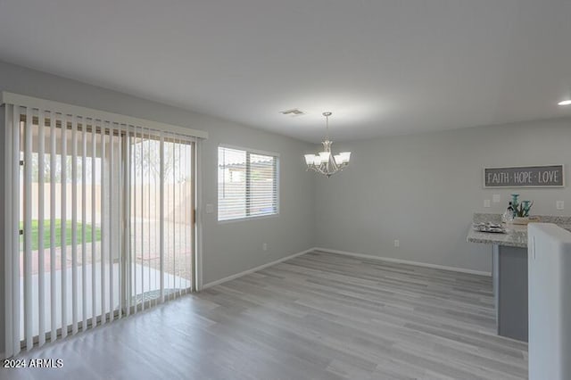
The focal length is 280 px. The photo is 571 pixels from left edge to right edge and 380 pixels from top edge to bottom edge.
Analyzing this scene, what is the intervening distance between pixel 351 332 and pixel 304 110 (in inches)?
103

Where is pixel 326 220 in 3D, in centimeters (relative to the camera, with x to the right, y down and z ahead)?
(91, 69, 627)

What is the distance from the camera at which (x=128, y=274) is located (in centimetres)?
310

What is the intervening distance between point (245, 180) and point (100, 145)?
87.4 inches

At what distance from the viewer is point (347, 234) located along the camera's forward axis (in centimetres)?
594

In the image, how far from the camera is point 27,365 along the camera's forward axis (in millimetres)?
2205

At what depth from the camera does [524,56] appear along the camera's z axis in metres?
2.19

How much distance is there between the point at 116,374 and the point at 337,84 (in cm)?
310

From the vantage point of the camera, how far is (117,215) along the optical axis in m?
2.99

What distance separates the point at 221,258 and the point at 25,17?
3284mm

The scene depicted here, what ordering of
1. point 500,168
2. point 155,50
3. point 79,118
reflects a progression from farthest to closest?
point 500,168
point 79,118
point 155,50

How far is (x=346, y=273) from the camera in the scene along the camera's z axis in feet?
15.2

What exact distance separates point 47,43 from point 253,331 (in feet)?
9.57

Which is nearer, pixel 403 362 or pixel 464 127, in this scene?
pixel 403 362

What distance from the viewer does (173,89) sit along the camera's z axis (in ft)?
9.68

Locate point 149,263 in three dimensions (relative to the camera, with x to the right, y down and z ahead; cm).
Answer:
(-159, 86, 329)

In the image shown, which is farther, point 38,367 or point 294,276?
point 294,276

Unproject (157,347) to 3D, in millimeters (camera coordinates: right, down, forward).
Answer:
(-1126, 1385, 2467)

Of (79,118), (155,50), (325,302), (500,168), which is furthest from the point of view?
(500,168)

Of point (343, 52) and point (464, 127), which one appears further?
point (464, 127)

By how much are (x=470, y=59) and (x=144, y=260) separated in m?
3.75

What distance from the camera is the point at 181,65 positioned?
239 cm

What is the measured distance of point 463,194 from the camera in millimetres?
4703
